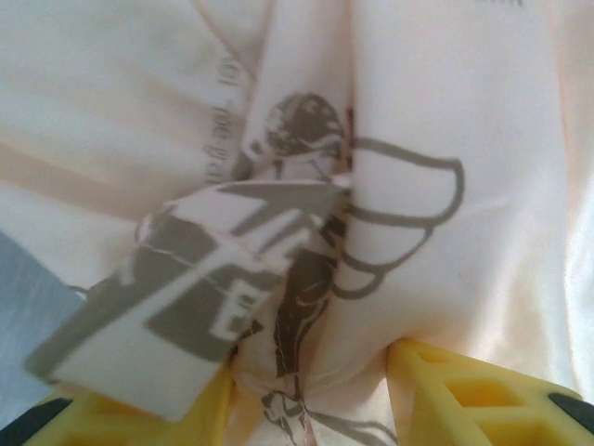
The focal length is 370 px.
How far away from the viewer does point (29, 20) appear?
7.3cm

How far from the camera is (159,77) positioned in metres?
0.078

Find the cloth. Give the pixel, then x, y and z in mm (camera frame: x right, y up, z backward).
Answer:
[316, 308], at (3, -20, -85)

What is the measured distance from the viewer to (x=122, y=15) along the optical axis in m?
0.076

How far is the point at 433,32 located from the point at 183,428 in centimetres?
8.7

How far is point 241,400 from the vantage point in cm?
9.0

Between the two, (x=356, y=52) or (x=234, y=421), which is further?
(x=234, y=421)

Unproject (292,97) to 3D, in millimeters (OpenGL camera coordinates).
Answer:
(-2, 26, -75)

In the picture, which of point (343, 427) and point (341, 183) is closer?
point (341, 183)

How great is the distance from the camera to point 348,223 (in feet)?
0.254

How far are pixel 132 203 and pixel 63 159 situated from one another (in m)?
0.017

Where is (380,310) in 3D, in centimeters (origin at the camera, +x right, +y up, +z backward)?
(1.7, -1.9, -8.1)

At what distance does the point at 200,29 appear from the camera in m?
0.077

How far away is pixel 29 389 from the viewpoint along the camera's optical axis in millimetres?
89

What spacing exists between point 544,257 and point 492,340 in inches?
0.96

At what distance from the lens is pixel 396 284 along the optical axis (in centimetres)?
7.9

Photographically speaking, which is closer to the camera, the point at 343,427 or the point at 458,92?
the point at 458,92

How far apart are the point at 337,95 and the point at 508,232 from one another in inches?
1.96
